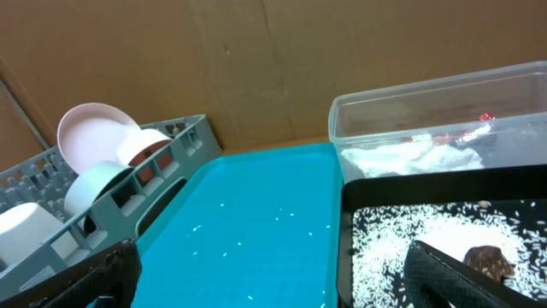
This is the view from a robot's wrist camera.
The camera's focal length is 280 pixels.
- Tell me the sideways distance I'd have to cover to line up with the black tray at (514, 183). In centimetres, please. Answer in a sentence.
- I'd say 27.5 centimeters to the right.
- How far ahead of the fingertips, along the gripper's axis, is the black tray (centimetres)? Tell me briefly.
- Estimated 20.0 centimeters.
